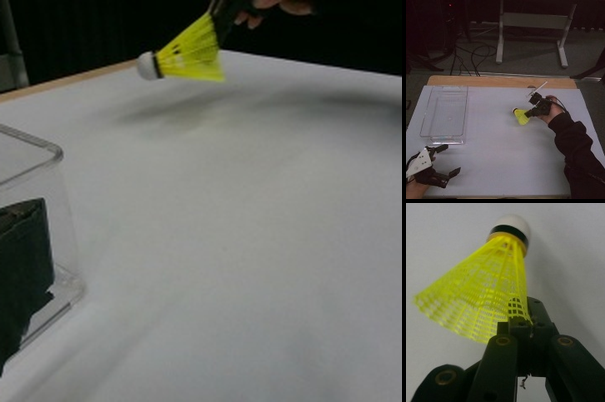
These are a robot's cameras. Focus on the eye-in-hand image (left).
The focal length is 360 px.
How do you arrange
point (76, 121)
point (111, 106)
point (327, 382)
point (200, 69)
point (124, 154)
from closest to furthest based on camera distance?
point (327, 382)
point (124, 154)
point (200, 69)
point (76, 121)
point (111, 106)

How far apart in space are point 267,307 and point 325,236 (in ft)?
0.244

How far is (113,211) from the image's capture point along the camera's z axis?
24.8 cm

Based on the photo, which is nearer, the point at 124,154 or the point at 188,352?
the point at 188,352

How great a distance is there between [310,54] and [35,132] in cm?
53.4

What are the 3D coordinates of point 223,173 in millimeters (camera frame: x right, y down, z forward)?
(18, -22, 297)

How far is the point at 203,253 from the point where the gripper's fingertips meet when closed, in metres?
0.105

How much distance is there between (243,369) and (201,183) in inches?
6.12

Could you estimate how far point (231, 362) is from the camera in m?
0.158

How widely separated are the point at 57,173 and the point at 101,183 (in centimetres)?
13.7

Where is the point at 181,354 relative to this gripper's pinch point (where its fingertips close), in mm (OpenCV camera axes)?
(-17, 60, 47)

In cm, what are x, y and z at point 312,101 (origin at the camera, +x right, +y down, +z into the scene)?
(13.8, -12.4, 45.4)

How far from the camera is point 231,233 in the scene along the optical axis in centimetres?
23.2

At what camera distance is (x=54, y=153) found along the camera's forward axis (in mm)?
146

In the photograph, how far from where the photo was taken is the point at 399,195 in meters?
0.277

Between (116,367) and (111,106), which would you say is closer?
(116,367)

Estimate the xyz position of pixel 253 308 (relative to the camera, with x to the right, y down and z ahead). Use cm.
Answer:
(2.6, 5.4, 18.3)

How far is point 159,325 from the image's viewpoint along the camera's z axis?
172mm

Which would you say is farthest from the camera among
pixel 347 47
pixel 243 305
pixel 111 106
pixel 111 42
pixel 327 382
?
pixel 111 42

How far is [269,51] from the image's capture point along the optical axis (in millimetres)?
722

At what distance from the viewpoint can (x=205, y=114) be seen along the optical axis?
0.410 metres

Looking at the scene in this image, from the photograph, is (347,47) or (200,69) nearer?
(200,69)

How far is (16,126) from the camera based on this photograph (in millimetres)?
371

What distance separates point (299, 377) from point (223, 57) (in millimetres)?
580

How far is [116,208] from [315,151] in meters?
0.192

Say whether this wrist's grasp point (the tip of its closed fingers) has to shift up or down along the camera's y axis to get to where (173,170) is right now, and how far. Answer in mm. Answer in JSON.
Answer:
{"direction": "up", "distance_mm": 33}

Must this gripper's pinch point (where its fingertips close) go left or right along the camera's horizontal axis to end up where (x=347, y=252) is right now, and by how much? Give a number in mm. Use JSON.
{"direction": "right", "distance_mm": 81}
